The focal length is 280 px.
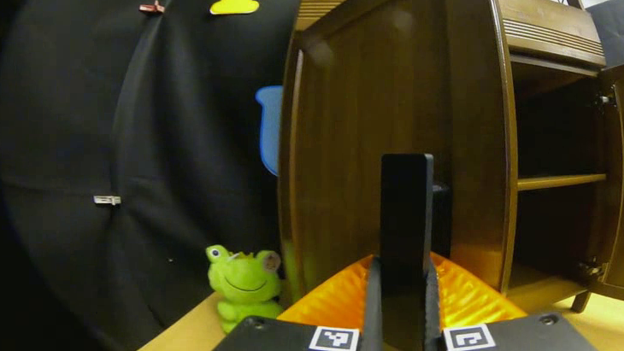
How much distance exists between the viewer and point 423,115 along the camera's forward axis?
0.158 metres

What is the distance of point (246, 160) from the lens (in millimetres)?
843

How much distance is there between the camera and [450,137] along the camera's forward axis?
144mm

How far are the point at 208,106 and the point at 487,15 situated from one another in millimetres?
847

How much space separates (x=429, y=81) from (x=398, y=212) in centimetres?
9.9

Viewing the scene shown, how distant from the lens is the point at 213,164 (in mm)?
838

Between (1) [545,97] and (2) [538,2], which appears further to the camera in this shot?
(1) [545,97]

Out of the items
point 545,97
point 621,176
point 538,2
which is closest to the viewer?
point 621,176

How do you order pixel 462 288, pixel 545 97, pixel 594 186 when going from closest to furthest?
pixel 462 288, pixel 594 186, pixel 545 97

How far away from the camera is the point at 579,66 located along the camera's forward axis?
0.271 meters

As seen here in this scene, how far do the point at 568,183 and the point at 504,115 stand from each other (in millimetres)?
363

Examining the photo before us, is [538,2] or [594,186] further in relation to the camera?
[594,186]

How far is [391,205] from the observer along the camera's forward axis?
124 mm

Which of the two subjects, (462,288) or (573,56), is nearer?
(462,288)

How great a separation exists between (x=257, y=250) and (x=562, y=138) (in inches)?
36.87

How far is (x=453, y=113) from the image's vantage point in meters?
0.140

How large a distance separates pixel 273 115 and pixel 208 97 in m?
0.228

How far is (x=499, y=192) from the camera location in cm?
11.6

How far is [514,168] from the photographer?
0.109 m

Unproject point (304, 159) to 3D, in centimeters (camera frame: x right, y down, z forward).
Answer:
(-0.9, -2.2, 32.9)

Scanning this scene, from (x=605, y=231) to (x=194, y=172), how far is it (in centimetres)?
106.8

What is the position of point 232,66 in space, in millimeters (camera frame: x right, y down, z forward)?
(-280, -379, 806)

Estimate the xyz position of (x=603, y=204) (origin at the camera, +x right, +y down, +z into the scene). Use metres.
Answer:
(0.512, 0.099, 0.287)
